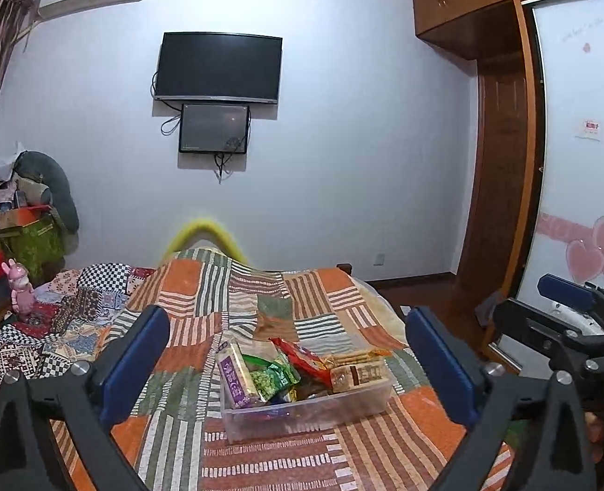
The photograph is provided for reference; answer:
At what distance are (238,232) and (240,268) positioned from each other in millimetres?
735

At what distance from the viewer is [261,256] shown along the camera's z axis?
1.839 metres

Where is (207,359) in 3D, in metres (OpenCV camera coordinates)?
(-0.187, 0.234, 0.526)

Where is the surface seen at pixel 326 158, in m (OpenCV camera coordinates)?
(0.160, -0.549, 1.758)

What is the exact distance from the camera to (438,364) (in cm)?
8.9

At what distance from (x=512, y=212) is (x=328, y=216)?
1411 millimetres

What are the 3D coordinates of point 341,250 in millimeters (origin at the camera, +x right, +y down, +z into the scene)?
(274, 38, 2001)

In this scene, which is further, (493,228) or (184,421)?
(493,228)

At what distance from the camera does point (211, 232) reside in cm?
167.6

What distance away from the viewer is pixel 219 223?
1.691 m

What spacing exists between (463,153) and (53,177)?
9.824 feet

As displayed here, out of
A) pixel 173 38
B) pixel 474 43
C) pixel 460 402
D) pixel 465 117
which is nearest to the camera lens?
pixel 460 402

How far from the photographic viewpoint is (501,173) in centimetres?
177.7

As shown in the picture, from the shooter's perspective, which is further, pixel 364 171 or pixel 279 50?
pixel 364 171

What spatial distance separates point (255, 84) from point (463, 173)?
5.991 ft

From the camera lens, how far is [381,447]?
0.318 meters

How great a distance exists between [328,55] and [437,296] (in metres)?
1.949

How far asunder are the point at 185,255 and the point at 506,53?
101.50 inches

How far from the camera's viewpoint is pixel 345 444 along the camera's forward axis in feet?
1.086

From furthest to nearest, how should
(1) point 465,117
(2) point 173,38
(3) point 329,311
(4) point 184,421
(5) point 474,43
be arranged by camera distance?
(1) point 465,117 → (5) point 474,43 → (2) point 173,38 → (3) point 329,311 → (4) point 184,421

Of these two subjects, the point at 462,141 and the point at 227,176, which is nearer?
the point at 227,176

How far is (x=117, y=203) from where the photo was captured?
4.780 feet

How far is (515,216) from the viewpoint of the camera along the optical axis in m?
1.671
